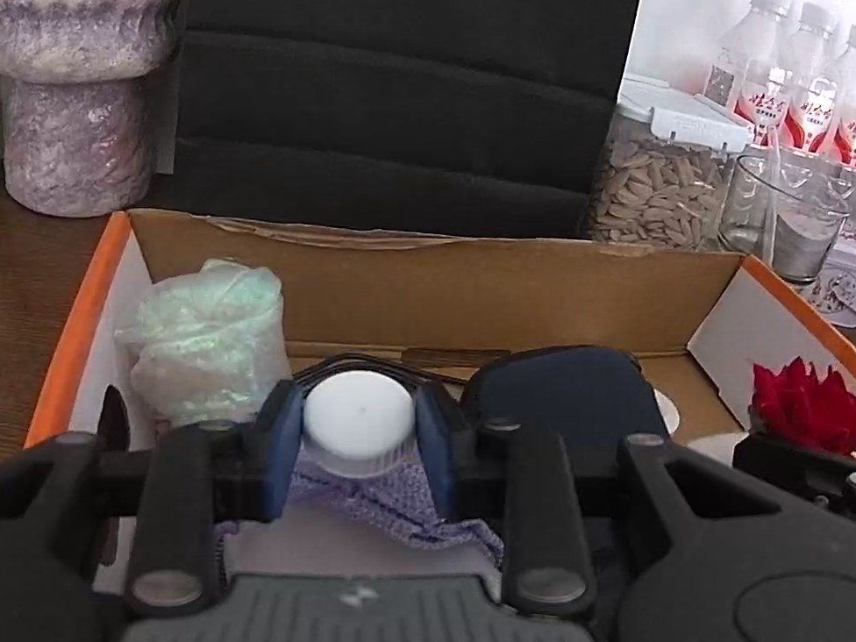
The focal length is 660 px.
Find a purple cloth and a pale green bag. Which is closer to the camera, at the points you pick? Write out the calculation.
Purple cloth: pixel (393, 504), depth ~ 15.3 cm
Pale green bag: pixel (205, 338), depth ~ 20.8 cm
Depths: 15.3 < 20.8
Answer: purple cloth
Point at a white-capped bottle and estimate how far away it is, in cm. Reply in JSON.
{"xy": [358, 417], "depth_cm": 13.7}
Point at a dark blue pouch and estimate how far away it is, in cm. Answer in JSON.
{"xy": [569, 381], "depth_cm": 20.0}
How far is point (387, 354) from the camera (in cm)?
31.9
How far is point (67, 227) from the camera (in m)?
0.40
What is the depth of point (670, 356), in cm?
35.3
